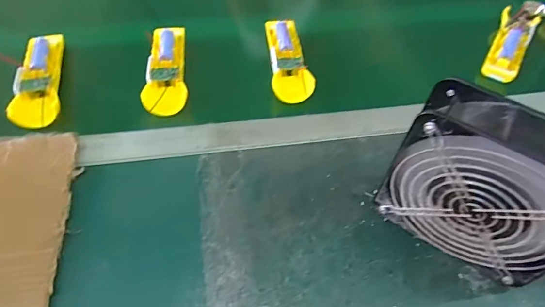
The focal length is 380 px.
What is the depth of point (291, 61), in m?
0.499
